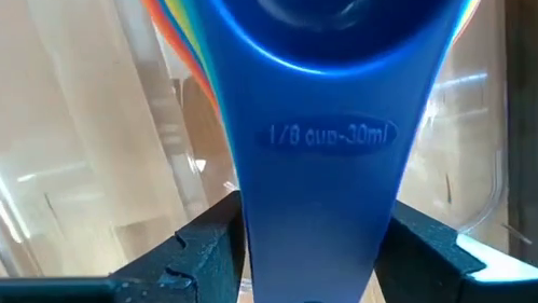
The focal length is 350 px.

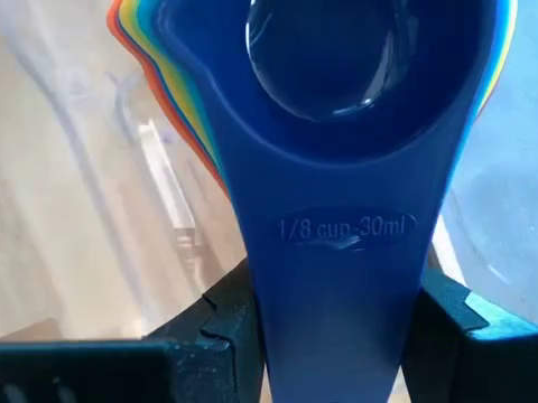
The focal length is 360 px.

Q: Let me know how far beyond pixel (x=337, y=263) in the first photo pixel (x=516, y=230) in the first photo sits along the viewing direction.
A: Approximately 8.5 cm.
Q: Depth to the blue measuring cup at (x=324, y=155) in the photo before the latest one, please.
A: Approximately 6.4 cm.
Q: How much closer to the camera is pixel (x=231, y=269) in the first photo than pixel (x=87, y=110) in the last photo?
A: 17.4 cm.
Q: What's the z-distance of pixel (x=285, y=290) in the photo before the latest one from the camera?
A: Approximately 9.0 cm.
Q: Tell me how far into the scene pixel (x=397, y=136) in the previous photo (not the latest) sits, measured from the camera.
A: Approximately 6.2 cm.
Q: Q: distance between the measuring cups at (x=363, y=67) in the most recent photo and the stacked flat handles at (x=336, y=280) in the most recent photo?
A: Approximately 4.2 cm.
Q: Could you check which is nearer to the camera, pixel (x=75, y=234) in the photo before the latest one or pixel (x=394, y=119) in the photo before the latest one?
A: Pixel (x=394, y=119) in the photo before the latest one.
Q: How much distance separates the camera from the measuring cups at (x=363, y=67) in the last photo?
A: Approximately 7.0 cm.
